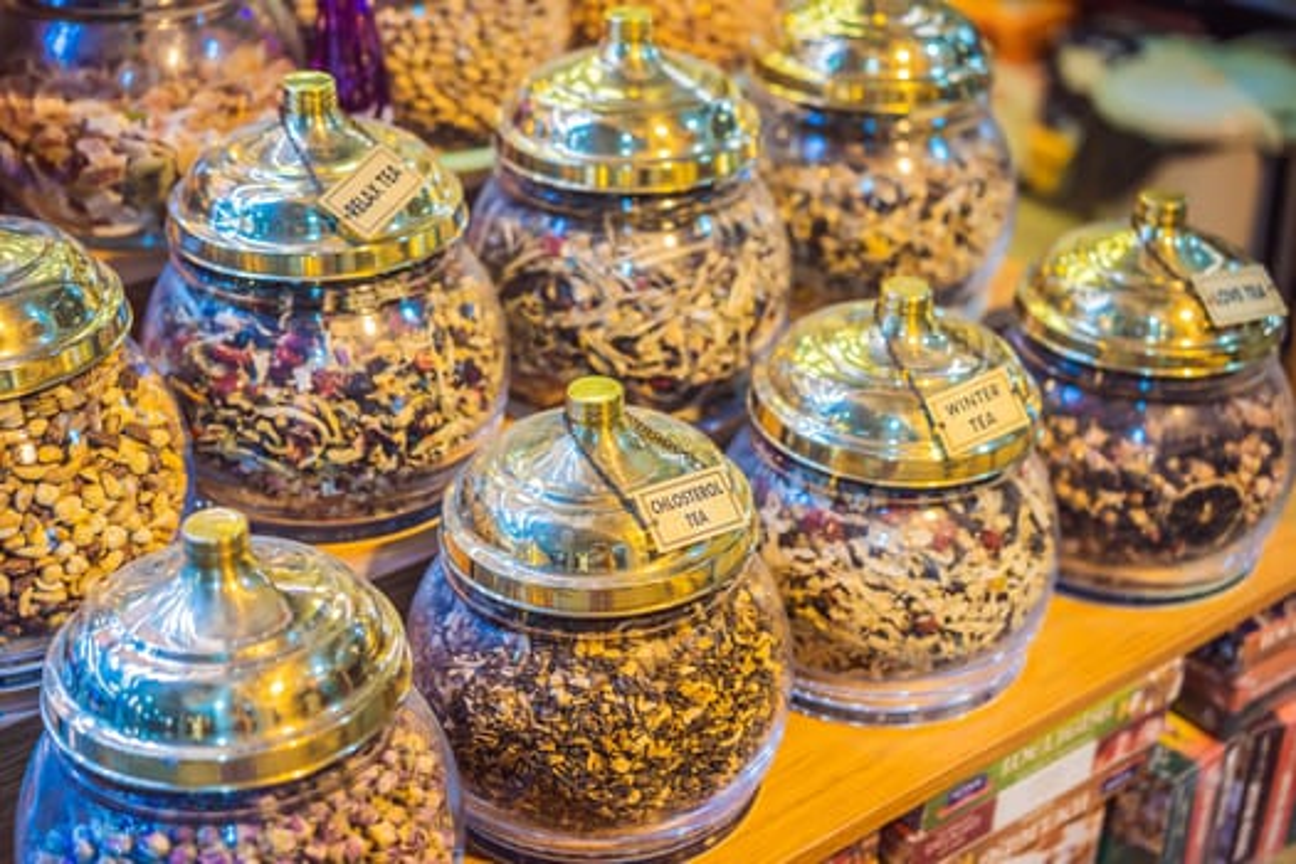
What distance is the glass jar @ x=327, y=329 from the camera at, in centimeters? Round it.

128 cm.

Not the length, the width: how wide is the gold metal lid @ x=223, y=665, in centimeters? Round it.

16 cm.

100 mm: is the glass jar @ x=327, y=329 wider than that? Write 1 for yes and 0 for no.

1

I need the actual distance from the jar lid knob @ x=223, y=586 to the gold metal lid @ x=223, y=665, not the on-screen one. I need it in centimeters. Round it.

3 cm.

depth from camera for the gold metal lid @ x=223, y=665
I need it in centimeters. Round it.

107 cm.

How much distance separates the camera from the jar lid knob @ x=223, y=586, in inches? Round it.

43 in.

